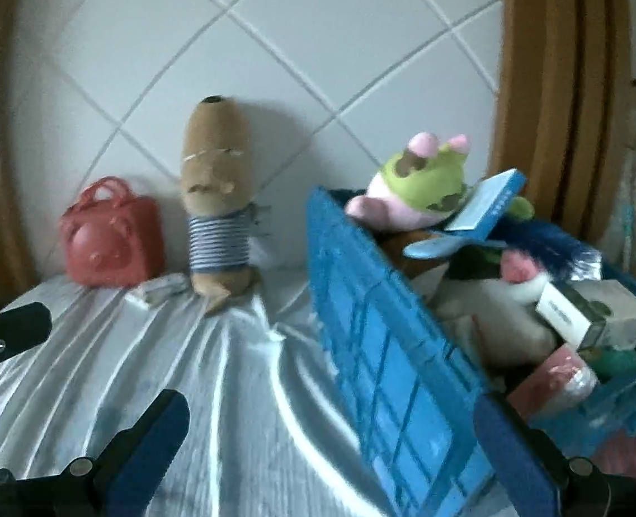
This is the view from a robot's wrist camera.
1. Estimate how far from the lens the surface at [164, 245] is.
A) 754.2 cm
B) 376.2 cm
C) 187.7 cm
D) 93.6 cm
D) 93.6 cm
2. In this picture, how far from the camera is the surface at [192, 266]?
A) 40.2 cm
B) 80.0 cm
B) 80.0 cm
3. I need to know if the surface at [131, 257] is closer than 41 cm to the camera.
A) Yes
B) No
B) No
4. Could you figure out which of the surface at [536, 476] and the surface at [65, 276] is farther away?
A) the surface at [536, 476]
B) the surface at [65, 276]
B) the surface at [65, 276]
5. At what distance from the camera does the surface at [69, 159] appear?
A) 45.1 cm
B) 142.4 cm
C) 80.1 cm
C) 80.1 cm
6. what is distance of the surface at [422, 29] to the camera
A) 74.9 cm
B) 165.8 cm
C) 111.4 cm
A) 74.9 cm
